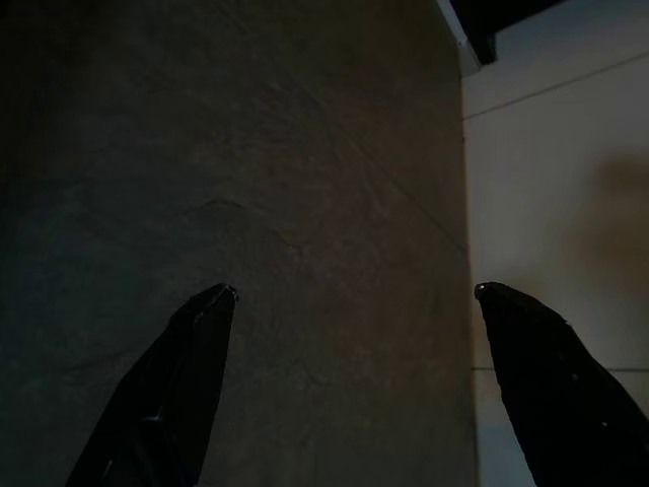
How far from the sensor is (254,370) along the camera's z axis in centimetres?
27.8

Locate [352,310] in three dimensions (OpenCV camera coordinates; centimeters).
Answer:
(2.1, 6.2, 39.4)

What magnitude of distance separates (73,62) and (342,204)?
0.805ft

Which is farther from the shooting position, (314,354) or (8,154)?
(314,354)

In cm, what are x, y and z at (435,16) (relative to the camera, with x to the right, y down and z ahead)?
(19.1, -41.4, 74.9)

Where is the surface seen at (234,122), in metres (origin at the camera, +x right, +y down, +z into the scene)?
(-0.066, -0.086, 0.290)

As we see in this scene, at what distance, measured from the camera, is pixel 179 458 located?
72 mm

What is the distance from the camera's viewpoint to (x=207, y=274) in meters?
0.256

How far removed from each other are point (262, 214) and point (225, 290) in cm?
20.0

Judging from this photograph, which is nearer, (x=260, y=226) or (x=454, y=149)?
(x=260, y=226)

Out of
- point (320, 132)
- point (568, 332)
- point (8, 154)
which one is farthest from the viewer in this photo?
point (320, 132)

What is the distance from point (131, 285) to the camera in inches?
8.42

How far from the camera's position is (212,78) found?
277 millimetres

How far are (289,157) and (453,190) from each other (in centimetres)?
45.2

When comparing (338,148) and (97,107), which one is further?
(338,148)

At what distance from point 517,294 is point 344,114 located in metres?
0.356

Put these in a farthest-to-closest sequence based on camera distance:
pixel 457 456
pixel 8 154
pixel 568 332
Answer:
pixel 457 456 > pixel 8 154 > pixel 568 332

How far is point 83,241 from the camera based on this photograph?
0.197 metres

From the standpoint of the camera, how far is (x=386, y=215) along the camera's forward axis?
0.480 metres

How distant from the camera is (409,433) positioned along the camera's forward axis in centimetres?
46.3

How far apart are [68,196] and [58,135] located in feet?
0.095

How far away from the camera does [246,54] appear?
30.8cm

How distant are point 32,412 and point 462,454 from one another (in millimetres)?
582
